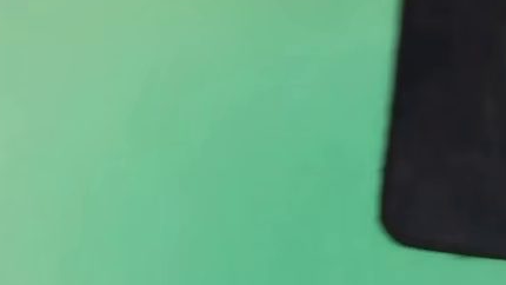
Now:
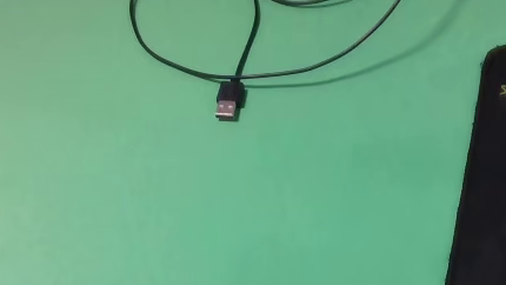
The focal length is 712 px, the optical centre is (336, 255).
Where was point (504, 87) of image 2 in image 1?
out of view
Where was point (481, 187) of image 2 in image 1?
[418, 26]
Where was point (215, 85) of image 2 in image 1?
out of view
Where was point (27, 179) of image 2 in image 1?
out of view
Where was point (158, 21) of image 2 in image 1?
out of view
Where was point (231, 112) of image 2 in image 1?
out of view
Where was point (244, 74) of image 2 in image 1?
out of view
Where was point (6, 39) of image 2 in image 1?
out of view
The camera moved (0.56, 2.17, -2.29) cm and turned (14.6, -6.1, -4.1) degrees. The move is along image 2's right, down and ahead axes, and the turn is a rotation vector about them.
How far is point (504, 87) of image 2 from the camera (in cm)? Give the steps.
Same point in image 1: out of view, so can't triangulate
Depth ~ 46.5 cm
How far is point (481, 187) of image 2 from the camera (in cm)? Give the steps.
Same point in image 1: (418, 26)
Lens distortion: small
Without the rotation = (418, 26) rotated by (-14.6, 6.1, 4.1) degrees = (500, 221)
Disparity in y = 221 - 187 = 34 px
Pixels from centre = 221 - 255 = -34 px
Depth = (focal length * move down - pixels from centre * move ahead) / disparity = (712 * 2.17 - (-34) * (-2.29)) / 34 = (1545.04 - 77.86) / 34 = 1467.18 / 34 = 43.2 cm
